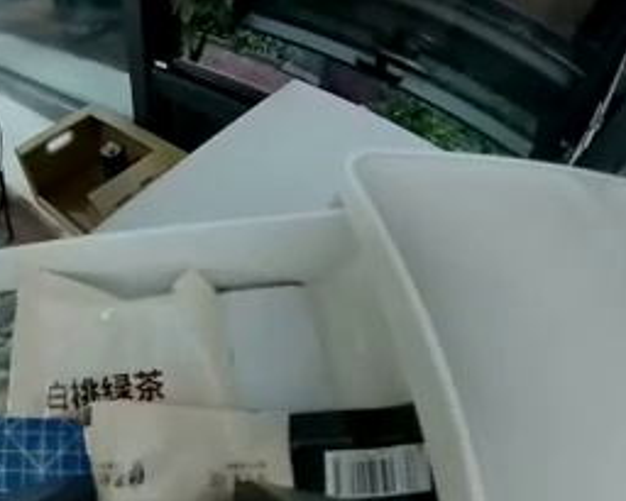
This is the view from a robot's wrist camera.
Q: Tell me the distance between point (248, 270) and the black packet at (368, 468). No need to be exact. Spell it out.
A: Four inches
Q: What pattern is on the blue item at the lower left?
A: A grid of pale lines
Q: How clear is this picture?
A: It is soft and somewhat blurry, so the small print is hard to read.
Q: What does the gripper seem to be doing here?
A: It seems to be handling packets in an open white container.
